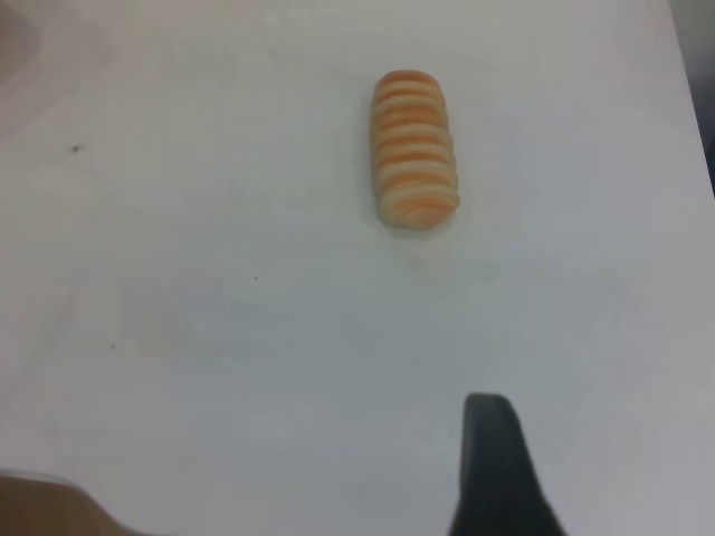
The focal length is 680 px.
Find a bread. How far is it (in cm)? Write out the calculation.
Position in the image: (412, 151)
Opposite edges: (371, 155), (453, 146)
Span in the image = sqrt((453 - 371)^2 + (155 - 146)^2) = 82 px
True span: about 6.3 cm
Depth = focal length * true span / span in the image = 680 * 6.3 / 82 = 52.2 cm
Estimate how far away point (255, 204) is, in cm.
50.9
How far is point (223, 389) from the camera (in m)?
0.435
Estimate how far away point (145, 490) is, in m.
0.400
